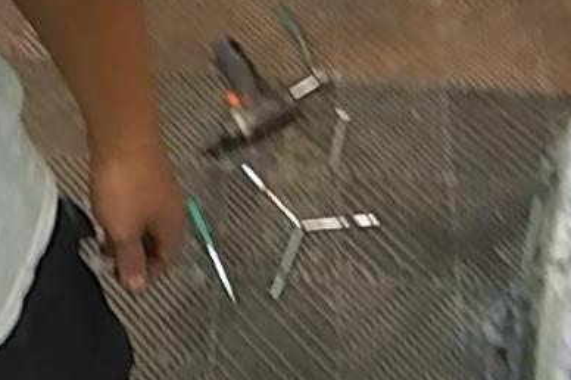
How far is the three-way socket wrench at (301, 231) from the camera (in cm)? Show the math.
Opposite edges: (240, 164), (380, 224)
Physical span across the view ≈ 26.2 cm
Span in the image = √((380 − 240)² + (224 − 164)²) = 152 px
Focal length ≈ 870 px
Depth = focal length × physical span ÷ span in the image = 870 × 26.2 ÷ 152 = 150.0 cm
